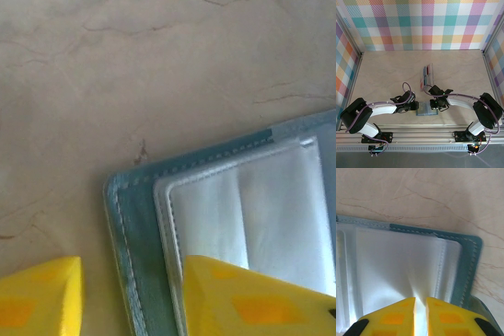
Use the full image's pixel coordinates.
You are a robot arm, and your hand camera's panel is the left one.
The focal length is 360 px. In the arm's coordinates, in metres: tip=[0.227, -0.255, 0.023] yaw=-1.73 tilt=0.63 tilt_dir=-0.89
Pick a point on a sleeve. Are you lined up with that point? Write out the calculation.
Sleeve: at (264, 212)
Where the gripper would land if lowered vertically: (126, 270)
Offset right in the image ≈ 0.042 m
Offset up in the image ≈ 0.013 m
Image right, in the arm's axes = (cos(yaw), sin(yaw)) = (cos(-1.73), sin(-1.73)) = (-0.159, -0.987)
Image up, in the arm's axes = (-sin(yaw), cos(yaw)) = (0.987, -0.159)
Move = offset right × image right + offset up × image up = 0.042 × (-0.159, -0.987) + 0.013 × (0.987, -0.159) = (0.006, -0.044) m
Goal = tip + move = (0.227, -0.255) + (0.006, -0.044) = (0.233, -0.299) m
Length of the move = √(0.006² + (-0.044)²) = 0.044 m
Lined up (within 0.02 m)? 0.044 ≥ 0.02, so no
